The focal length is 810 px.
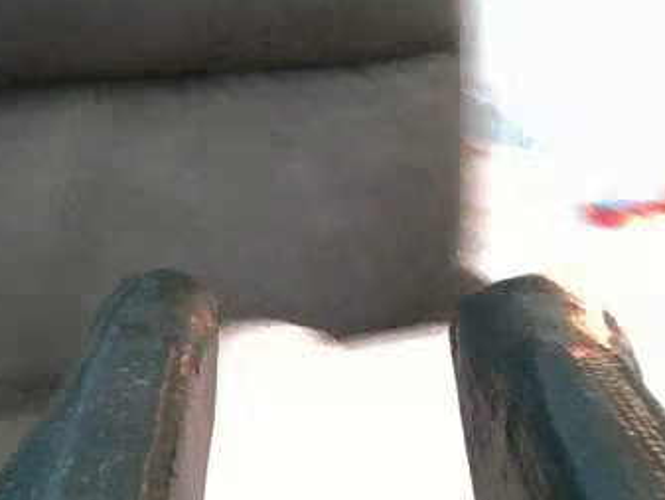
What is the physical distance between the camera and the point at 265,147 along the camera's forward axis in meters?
0.514

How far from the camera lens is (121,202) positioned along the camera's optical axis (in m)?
0.485

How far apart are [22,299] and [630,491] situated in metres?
0.461

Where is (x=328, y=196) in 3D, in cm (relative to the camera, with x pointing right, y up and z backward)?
(-0.3, 3.5, -52.8)

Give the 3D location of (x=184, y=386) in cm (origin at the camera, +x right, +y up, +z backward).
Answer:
(-1.3, -1.2, -6.8)

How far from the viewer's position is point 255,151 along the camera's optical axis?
1.680 ft

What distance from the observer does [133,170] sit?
487mm

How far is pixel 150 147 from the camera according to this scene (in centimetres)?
49.2

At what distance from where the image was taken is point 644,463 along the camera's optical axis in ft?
0.201

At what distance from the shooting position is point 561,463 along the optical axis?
2.49 inches

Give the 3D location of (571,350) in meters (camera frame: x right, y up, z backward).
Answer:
(0.022, -0.009, -0.074)

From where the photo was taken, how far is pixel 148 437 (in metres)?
0.061

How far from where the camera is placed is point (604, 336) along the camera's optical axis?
0.252 ft
